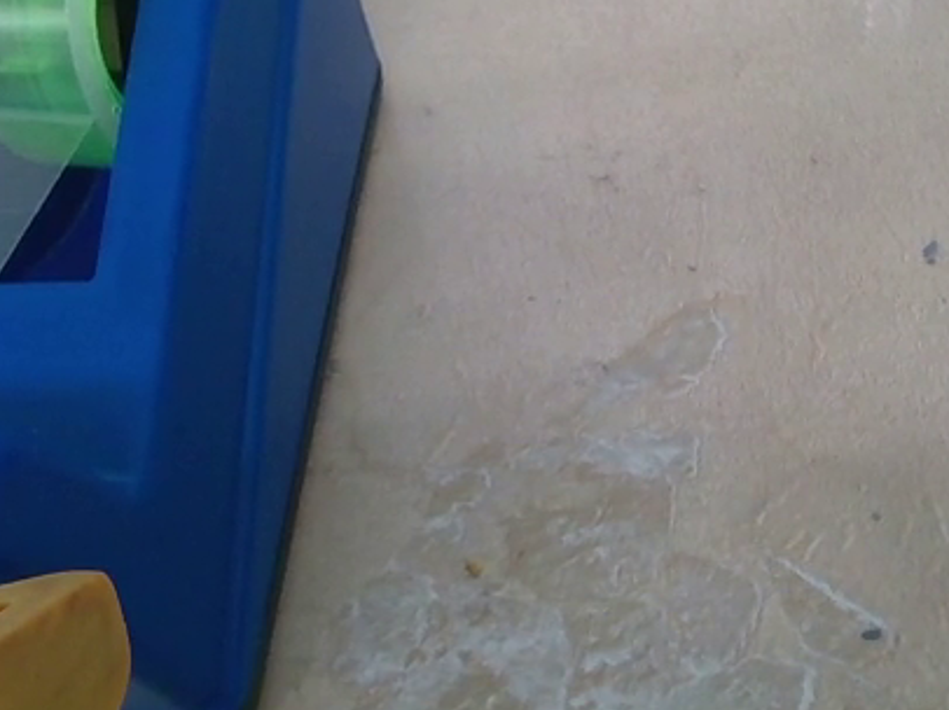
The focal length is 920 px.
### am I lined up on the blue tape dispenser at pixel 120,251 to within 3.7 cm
no

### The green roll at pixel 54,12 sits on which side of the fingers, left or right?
left

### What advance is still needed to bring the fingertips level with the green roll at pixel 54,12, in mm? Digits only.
60

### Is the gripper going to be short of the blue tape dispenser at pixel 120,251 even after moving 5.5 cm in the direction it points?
no

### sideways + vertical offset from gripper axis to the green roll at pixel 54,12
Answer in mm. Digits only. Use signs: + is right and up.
[-74, 50]

